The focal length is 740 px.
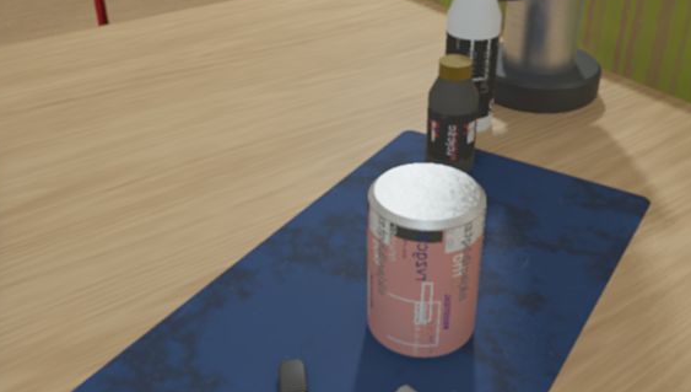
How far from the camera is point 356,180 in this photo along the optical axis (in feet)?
2.238

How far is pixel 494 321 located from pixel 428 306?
8.0cm

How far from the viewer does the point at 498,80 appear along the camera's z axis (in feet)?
2.612

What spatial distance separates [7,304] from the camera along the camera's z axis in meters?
0.545

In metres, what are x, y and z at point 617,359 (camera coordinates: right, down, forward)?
(0.181, 0.108, 0.488)

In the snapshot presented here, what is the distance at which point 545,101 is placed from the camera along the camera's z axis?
2.570 ft

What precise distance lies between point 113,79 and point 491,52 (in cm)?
45.5

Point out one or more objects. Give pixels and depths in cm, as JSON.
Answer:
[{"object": "bottle", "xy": [452, 114], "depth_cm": 65.3}, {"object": "can", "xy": [424, 258], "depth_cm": 44.2}, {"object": "plug", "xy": [293, 386], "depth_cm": 46.3}]

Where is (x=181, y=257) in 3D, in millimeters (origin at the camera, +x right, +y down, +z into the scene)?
(-129, 48, 589)

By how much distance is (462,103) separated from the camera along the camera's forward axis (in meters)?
0.647

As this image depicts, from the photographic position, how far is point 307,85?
86.6 centimetres

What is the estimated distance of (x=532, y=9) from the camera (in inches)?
30.14

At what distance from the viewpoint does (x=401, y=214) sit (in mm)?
437
